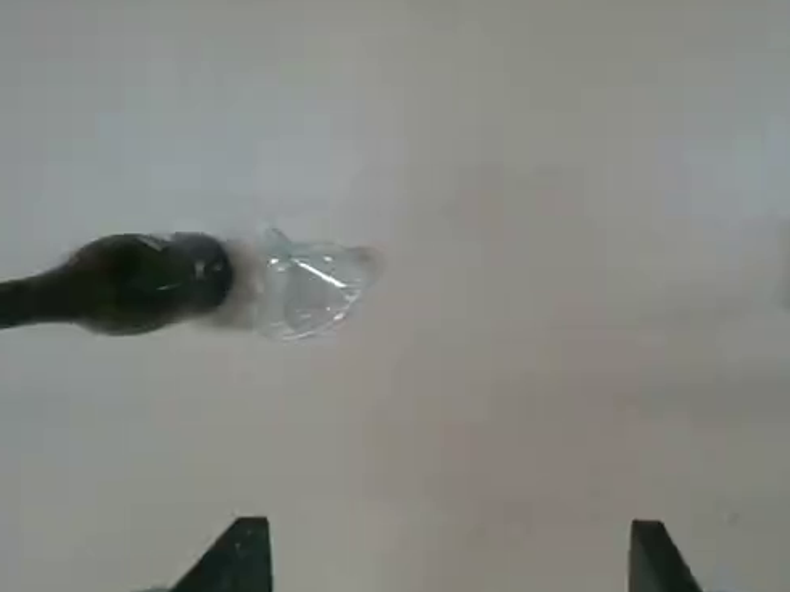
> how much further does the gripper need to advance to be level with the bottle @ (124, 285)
32.7 cm
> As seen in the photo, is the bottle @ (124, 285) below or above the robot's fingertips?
Above
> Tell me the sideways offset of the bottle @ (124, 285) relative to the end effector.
Left 27.8 cm
